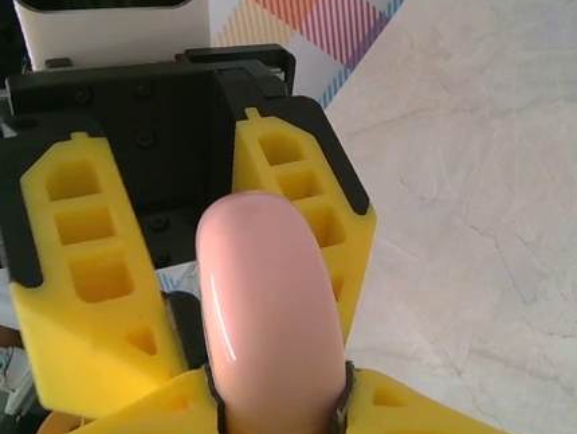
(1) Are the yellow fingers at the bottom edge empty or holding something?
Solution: They are holding a glossy pink object.
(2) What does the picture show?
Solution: A shiny pink rounded object is between yellow gripper fingers, with another yellow and black mechanism behind it and a pale marbled surface to the right.
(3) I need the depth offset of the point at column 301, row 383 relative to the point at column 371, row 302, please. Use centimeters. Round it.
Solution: Around -40 cm
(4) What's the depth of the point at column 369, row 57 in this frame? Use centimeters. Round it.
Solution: Around 67 cm
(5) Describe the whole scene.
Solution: A smooth, glossy pink object with a rounded end sits between black-tipped yellow gripper fingers at the bottom of the view. Behind it are two more yellow pieces with rectangular holes, attached to a black mechanical part. The surface to the right is pale and marble-like, with a colorful striped and checked pattern near the top.
